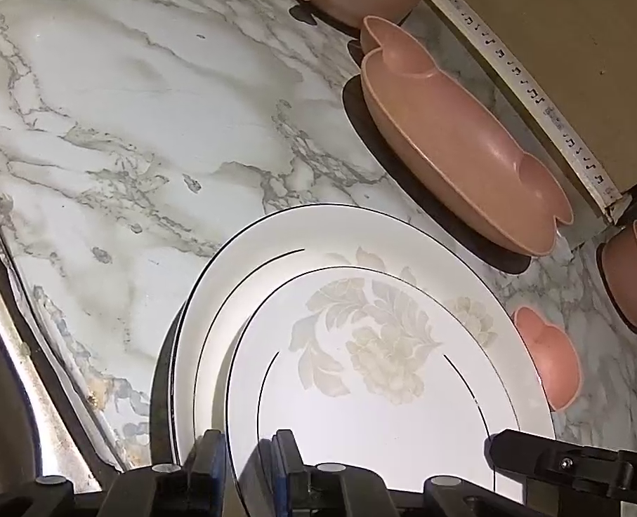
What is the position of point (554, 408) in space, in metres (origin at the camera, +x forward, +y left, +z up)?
(0.297, -0.150, -0.088)

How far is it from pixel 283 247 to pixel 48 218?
0.309 feet

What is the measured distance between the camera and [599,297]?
1.495 feet

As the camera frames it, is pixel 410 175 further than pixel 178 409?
Yes

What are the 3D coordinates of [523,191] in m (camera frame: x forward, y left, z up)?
(0.430, -0.177, 0.061)

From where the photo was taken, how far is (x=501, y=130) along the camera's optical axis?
0.431 m

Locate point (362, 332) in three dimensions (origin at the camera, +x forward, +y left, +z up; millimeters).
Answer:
(215, -18, -30)

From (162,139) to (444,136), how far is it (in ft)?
0.810

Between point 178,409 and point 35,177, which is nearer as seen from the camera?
point 178,409

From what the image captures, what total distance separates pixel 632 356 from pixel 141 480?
49.9 centimetres

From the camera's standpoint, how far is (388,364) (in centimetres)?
21.4

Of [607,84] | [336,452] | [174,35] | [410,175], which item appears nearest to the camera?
[336,452]

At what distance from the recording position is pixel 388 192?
12.81 inches

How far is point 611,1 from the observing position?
377mm

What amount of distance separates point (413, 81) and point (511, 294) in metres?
0.188

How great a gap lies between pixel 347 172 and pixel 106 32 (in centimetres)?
16.3

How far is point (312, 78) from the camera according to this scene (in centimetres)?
35.1

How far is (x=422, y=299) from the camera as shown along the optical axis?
0.788ft

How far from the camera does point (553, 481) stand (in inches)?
7.89

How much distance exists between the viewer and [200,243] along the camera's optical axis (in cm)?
22.4

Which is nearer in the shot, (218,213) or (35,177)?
(35,177)

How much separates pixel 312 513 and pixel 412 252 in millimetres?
165

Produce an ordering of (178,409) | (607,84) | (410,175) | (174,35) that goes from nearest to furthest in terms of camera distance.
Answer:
(178,409) < (174,35) < (410,175) < (607,84)
